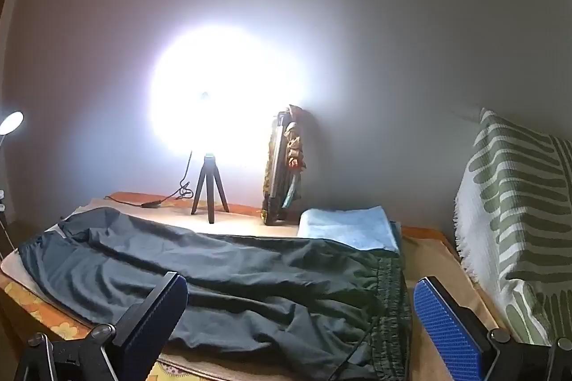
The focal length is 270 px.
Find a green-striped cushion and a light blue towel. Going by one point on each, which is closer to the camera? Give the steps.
Green-striped cushion: pixel (532, 226), depth ≈ 46.5 cm
Light blue towel: pixel (364, 230), depth ≈ 66.8 cm
Compare the depths: 46.5 < 66.8
Closer to the camera: green-striped cushion
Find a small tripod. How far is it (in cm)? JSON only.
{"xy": [211, 172], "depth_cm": 73.5}
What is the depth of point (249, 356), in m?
0.33
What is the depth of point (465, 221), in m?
0.65
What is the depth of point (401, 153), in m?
0.79
